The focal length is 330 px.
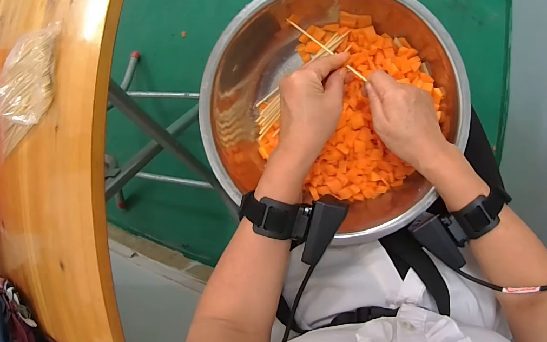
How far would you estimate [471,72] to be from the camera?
818 millimetres

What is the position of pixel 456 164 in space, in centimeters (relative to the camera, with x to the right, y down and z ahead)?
(17.6, -0.4, 28.8)

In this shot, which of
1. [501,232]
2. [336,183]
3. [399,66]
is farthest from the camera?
[336,183]

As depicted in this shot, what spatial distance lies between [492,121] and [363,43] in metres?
0.67

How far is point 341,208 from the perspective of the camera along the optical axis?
0.32 metres

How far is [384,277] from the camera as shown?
13.24 inches

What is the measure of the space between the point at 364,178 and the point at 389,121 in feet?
0.37

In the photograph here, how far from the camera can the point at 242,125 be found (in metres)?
0.41

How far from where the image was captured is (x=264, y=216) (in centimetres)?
30.8

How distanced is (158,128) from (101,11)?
38.0 cm

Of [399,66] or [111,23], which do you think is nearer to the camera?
[111,23]

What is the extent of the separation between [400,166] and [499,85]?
0.68 m

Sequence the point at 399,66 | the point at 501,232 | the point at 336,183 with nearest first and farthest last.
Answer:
the point at 501,232
the point at 399,66
the point at 336,183

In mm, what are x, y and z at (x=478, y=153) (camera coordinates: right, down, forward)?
(282, -19, 399)

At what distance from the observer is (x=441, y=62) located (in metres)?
0.33

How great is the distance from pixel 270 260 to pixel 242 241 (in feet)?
0.10

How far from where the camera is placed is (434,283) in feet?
1.05

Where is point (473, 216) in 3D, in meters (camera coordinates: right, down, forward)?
(0.188, 0.049, 0.275)

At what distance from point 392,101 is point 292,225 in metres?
0.15

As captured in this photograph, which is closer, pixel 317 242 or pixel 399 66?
pixel 317 242

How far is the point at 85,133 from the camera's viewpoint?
0.28m

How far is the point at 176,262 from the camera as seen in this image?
1026 millimetres
